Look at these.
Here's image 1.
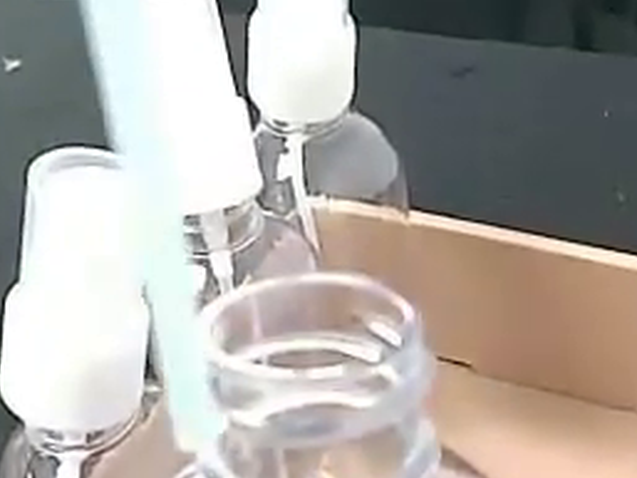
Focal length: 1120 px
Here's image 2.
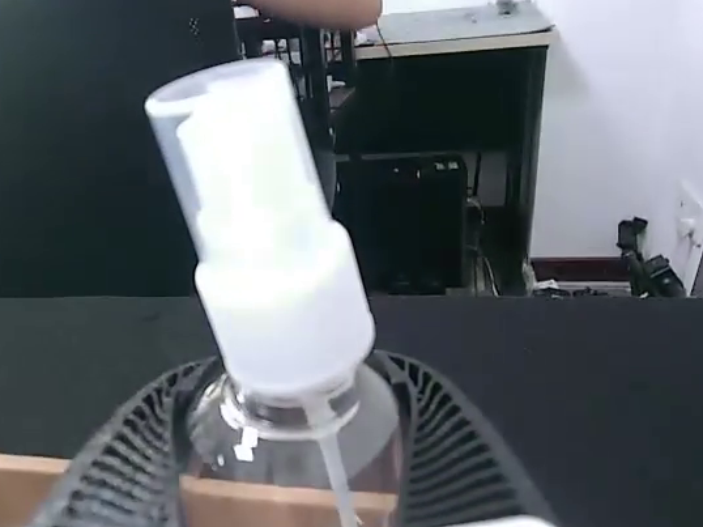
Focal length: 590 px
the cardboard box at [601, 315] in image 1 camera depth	309 mm
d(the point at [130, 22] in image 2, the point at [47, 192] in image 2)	206 mm
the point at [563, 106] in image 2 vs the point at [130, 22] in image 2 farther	the point at [563, 106] in image 2
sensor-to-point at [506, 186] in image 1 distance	402 mm
